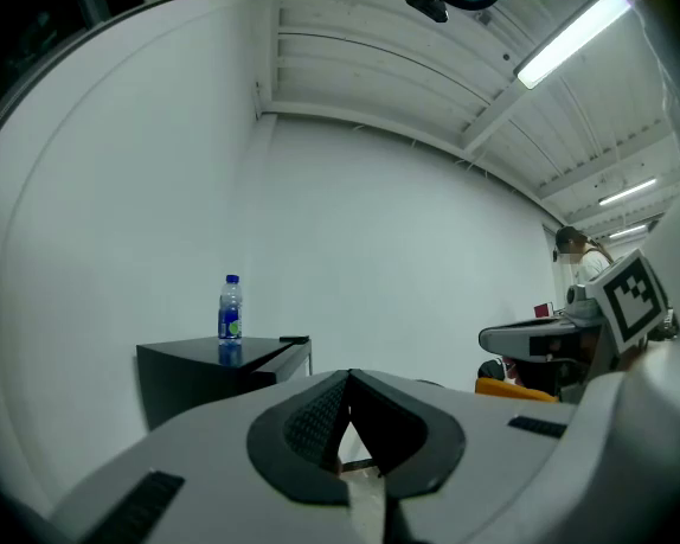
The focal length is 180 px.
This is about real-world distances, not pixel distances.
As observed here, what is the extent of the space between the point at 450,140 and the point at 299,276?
1916 mm

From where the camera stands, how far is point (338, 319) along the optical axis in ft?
3.347

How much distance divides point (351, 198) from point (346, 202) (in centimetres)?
4.9

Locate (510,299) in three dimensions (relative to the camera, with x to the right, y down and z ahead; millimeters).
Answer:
(1660, 255, 1331)

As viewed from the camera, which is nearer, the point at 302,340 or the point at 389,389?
the point at 389,389

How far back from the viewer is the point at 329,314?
1017mm

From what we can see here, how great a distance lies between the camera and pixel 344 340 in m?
1.000

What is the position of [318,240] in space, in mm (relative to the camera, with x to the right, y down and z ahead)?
(-136, -199, 1095)

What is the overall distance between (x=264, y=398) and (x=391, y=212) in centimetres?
133.6

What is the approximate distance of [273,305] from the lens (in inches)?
38.17

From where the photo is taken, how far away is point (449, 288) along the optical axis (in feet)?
3.949

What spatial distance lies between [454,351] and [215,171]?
6.096 feet

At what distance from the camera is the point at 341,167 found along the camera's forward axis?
124.8 cm

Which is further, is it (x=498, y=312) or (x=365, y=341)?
(x=498, y=312)

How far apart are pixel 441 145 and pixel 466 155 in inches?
12.94

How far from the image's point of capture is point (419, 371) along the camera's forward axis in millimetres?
1034

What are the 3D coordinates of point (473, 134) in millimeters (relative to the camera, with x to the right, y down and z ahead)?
(1272, -1345, 1232)

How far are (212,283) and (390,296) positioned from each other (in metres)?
1.011

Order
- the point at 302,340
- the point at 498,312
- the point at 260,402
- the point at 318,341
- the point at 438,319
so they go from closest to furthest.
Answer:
1. the point at 260,402
2. the point at 302,340
3. the point at 318,341
4. the point at 438,319
5. the point at 498,312

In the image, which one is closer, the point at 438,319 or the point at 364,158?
the point at 438,319

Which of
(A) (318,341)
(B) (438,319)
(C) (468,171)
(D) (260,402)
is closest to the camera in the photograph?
(D) (260,402)

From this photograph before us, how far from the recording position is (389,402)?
0.225 feet

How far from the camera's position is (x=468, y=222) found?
139.4 cm
